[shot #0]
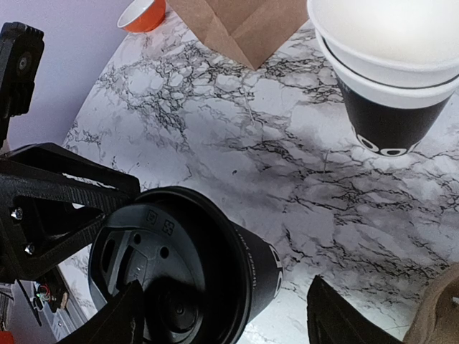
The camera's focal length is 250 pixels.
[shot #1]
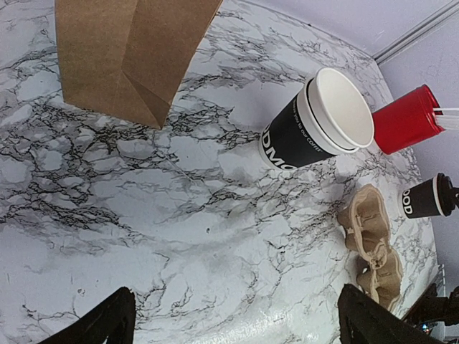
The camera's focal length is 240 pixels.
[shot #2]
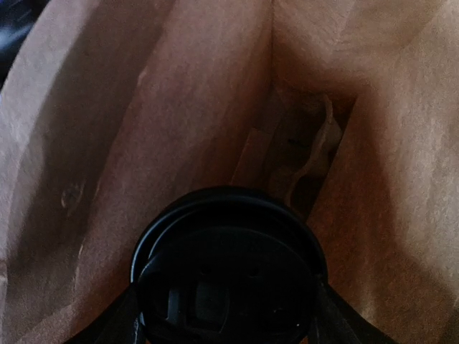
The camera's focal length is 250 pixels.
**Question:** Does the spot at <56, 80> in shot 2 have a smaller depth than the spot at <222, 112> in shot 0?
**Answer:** yes

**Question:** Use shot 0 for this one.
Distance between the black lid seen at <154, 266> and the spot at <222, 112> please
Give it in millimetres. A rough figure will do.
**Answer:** 201 mm

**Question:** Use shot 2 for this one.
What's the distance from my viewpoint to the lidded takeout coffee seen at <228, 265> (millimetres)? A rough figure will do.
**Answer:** 84 mm

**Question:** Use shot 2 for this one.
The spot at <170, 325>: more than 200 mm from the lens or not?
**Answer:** no

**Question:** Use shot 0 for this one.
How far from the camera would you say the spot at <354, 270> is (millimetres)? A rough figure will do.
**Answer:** 156 mm

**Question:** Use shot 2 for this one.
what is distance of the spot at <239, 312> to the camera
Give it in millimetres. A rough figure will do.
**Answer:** 84 mm

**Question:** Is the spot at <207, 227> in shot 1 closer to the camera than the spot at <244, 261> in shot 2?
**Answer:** no

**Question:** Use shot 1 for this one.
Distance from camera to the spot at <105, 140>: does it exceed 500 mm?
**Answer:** no

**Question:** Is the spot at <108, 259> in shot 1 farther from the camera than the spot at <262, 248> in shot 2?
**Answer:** yes

